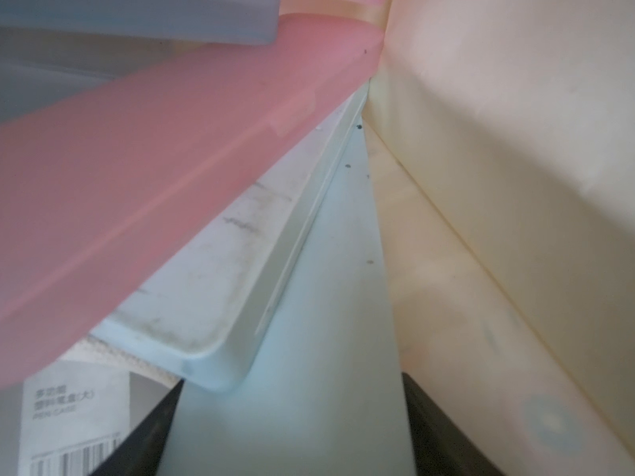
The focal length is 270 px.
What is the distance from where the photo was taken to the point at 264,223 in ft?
0.285

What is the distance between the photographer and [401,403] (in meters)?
0.078

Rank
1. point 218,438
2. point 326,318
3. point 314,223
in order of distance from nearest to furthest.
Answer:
point 218,438 < point 326,318 < point 314,223

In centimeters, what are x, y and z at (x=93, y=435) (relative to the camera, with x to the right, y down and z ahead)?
(-8.1, 6.6, 9.0)

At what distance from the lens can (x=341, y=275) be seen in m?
0.101

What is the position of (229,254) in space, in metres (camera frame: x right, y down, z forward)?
(-0.026, 0.005, 0.078)

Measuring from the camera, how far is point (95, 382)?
0.093 meters

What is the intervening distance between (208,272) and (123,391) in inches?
2.61

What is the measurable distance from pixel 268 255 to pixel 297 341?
0.089 feet

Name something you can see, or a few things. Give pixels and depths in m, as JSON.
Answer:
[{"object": "pale pencil case", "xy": [333, 289], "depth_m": 0.097}]

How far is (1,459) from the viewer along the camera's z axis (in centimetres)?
8.0

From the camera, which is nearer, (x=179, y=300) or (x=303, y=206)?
(x=179, y=300)

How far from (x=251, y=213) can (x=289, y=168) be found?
0.027 metres

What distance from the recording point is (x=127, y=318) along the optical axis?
6.5 cm

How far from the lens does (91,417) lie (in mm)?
91

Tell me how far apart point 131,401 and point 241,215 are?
0.261 ft

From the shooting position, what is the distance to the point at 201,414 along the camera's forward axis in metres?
0.070

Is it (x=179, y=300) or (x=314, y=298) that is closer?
(x=179, y=300)
